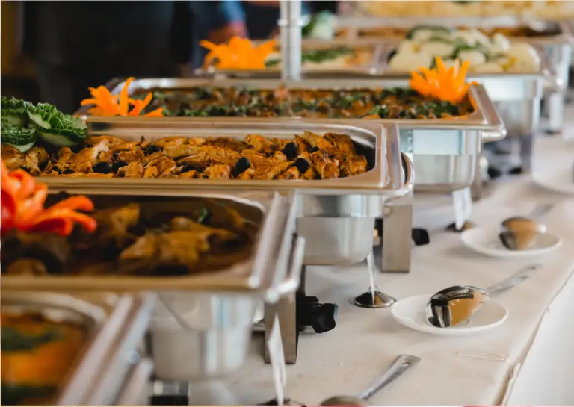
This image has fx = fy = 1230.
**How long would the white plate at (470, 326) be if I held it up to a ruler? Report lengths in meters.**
roughly 0.15 metres

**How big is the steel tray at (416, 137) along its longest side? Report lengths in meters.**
roughly 0.62 metres

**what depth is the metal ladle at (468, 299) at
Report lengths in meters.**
roughly 1.59 metres

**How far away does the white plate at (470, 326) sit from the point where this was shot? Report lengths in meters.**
roughly 1.58 metres

